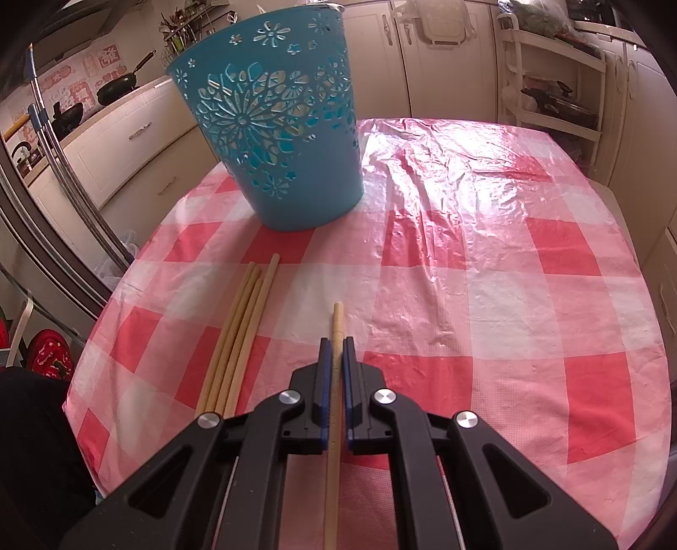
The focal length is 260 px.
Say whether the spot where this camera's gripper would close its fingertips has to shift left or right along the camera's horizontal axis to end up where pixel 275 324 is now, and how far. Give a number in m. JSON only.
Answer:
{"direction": "left", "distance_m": 0.039}

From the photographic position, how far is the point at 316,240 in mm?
190

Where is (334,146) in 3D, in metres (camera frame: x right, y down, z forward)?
(-0.002, -0.091, 0.156)

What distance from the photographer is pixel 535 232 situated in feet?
0.48

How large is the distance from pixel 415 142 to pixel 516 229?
0.549 ft

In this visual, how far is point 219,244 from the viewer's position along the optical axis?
0.716 feet

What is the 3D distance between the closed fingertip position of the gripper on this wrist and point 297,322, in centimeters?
3.4

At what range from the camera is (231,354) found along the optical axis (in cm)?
14.2

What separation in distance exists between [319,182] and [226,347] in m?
0.12

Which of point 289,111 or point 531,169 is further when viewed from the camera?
point 531,169

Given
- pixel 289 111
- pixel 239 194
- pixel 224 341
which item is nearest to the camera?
pixel 289 111

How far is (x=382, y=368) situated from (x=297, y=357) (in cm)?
4.5

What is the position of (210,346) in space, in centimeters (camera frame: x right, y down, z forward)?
(-8.2, 4.1, 15.1)

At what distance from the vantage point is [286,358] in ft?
0.44

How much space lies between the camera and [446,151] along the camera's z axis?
9.25 inches

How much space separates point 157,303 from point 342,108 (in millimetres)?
213

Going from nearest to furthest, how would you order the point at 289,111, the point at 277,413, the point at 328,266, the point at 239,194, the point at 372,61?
1. the point at 277,413
2. the point at 289,111
3. the point at 328,266
4. the point at 239,194
5. the point at 372,61

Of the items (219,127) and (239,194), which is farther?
(239,194)

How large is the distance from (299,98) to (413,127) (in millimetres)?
228

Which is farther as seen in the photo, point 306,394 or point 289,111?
point 289,111

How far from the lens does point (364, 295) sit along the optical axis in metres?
0.15

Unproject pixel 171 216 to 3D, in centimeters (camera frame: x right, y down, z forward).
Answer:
(-21.7, -8.7, 27.9)

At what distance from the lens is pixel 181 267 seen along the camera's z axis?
21.1 centimetres

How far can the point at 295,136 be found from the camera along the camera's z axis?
13.7 cm

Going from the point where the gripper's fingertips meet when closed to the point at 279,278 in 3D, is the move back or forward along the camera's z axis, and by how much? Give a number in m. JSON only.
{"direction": "forward", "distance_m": 0.045}

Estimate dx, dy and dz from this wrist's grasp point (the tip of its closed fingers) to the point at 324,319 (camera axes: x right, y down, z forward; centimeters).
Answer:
(-0.9, -1.6, 1.7)

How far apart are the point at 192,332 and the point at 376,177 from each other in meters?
0.20
